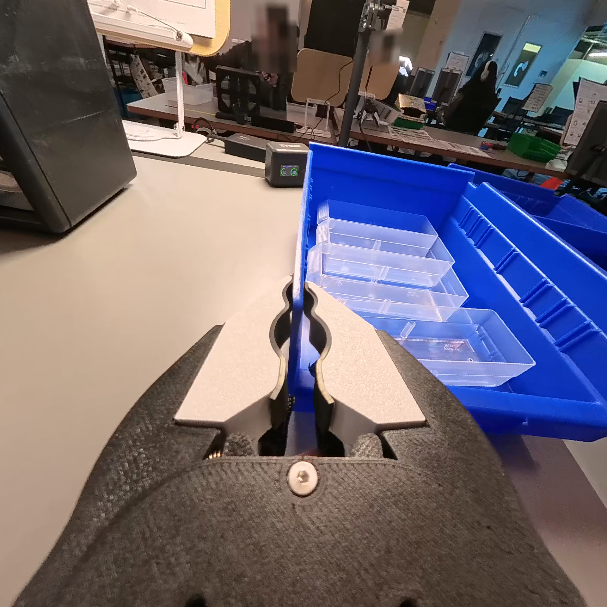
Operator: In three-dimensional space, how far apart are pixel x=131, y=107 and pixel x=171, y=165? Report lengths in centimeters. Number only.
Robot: 150.8
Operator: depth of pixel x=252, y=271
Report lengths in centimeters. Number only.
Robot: 28.1
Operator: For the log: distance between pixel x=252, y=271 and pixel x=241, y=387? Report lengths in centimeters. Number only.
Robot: 22.0
